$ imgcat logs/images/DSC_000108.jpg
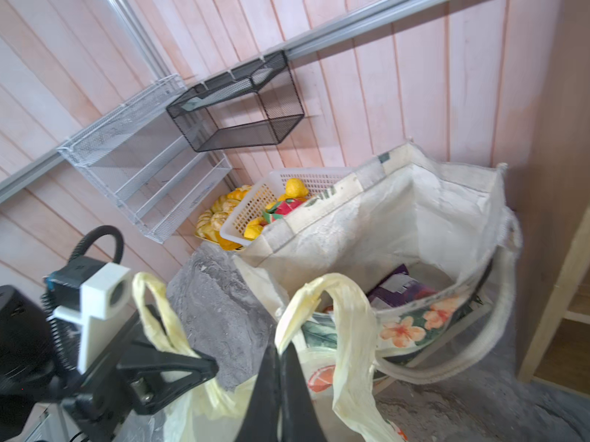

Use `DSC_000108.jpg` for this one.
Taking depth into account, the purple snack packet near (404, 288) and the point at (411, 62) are 35.7 cm apart.
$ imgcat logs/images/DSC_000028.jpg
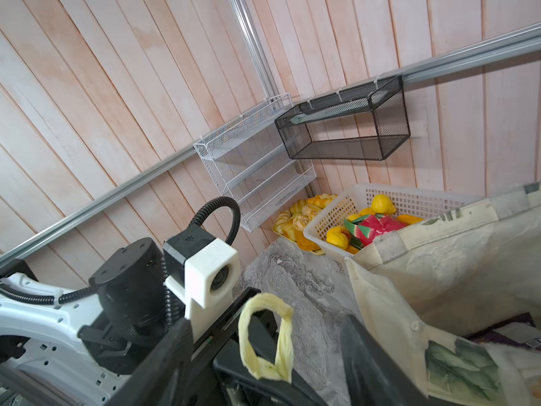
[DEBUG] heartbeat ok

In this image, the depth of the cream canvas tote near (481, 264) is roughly 32.4 cm.
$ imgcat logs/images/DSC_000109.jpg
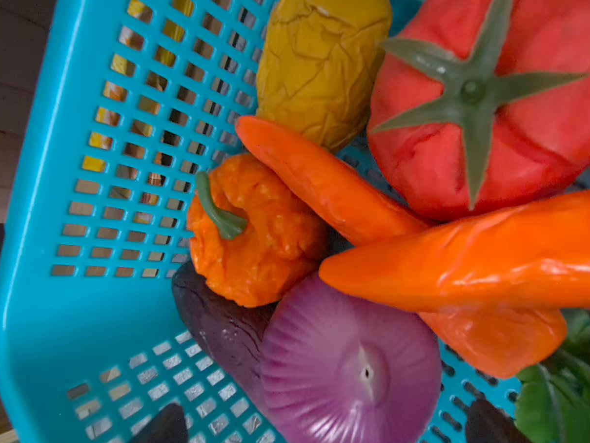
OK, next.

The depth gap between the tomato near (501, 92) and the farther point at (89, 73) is 6.2 cm.
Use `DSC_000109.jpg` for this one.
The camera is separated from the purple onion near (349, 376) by 11.5 cm.
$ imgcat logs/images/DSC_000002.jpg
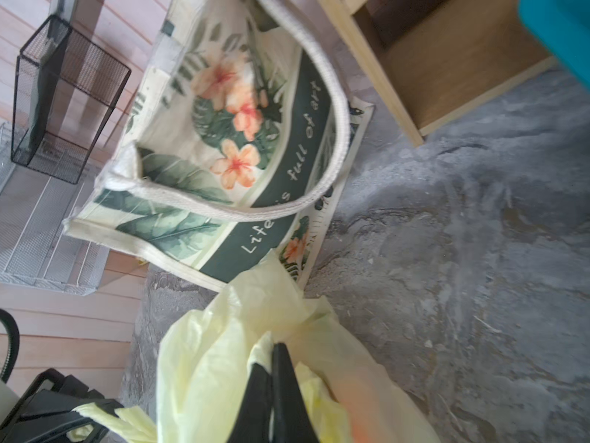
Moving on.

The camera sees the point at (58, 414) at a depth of 18.1 cm.
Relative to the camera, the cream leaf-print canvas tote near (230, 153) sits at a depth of 19.9 cm.
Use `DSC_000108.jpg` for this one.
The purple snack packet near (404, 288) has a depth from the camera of 40.0 cm.
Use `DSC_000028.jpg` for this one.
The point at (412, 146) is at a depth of 58.5 cm.
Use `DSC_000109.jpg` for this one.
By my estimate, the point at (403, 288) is 9.3 cm from the camera.
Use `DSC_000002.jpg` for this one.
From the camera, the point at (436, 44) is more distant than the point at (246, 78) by 11.8 cm.
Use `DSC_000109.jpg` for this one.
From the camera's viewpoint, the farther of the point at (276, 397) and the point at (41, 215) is the point at (41, 215).
